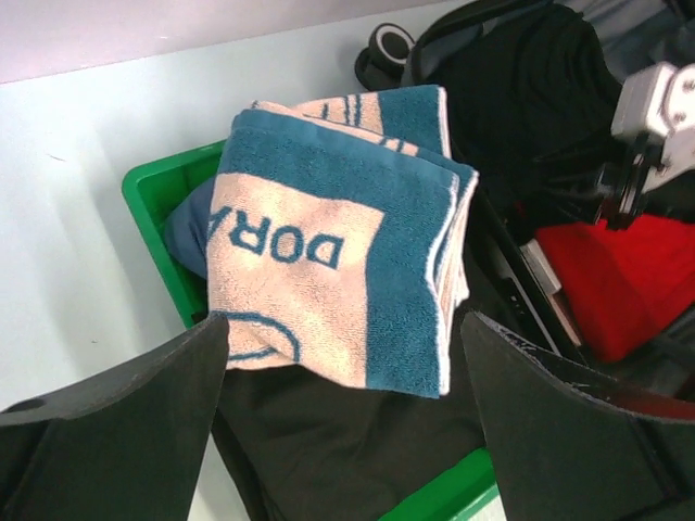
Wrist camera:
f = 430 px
Q: To slide the black garment at x=532, y=89 to the horizontal centre of the photo, which way should it move, right or left? Return JSON.
A: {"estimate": "left"}
Q: To centre the green tray at x=155, y=187 in a zoomed-in view, which direction should the image itself be dragged, left or right? Return JSON.
A: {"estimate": "right"}
